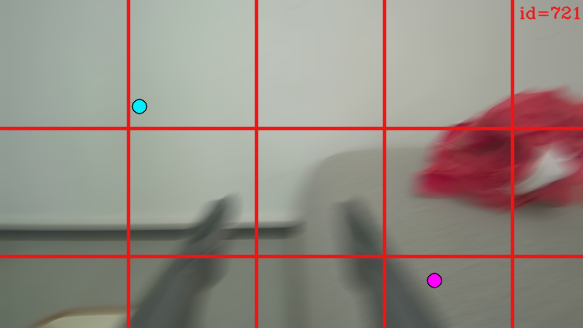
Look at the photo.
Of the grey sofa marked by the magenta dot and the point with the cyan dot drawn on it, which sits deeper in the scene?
The point with the cyan dot drawn on it is further.

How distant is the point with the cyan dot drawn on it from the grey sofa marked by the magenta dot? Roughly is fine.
Close to 687 mm.

